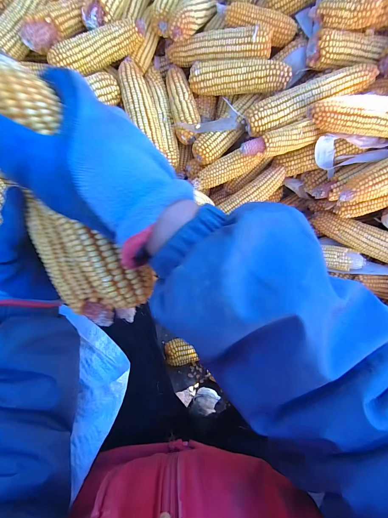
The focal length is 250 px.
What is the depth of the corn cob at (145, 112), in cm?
48.7
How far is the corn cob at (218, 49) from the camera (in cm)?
48.8
